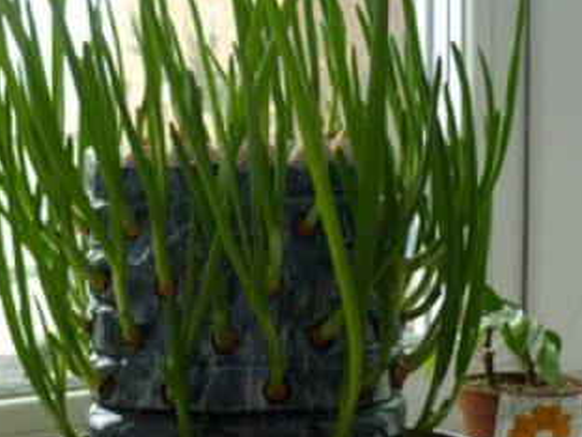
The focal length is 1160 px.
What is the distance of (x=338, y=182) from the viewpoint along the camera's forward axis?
0.45 metres

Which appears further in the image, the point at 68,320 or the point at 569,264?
the point at 569,264

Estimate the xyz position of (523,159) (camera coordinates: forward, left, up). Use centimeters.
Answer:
(100, -20, 5)

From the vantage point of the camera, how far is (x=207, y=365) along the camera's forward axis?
44 centimetres

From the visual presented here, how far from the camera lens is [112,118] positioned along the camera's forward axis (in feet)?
1.47

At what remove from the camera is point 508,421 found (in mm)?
721

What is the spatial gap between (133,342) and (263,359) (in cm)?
5

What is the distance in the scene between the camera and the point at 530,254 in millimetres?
998

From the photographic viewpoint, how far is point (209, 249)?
0.43m

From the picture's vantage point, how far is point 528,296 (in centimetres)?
100

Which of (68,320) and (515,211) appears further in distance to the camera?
(515,211)

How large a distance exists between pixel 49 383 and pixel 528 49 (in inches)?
24.4

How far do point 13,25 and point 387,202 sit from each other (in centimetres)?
16

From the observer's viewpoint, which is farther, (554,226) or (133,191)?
(554,226)

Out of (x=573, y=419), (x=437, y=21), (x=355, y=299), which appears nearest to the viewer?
(x=355, y=299)

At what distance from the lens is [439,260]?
0.50 meters

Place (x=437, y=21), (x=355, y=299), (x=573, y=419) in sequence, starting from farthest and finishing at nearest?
(x=437, y=21)
(x=573, y=419)
(x=355, y=299)

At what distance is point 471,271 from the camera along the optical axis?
0.50m

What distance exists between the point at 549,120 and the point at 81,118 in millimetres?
623

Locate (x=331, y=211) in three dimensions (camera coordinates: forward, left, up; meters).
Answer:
(0.40, -0.01, 0.00)

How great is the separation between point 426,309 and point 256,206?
116 mm

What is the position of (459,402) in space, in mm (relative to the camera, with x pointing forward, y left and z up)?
(763, -111, -121)

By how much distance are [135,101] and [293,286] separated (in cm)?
35
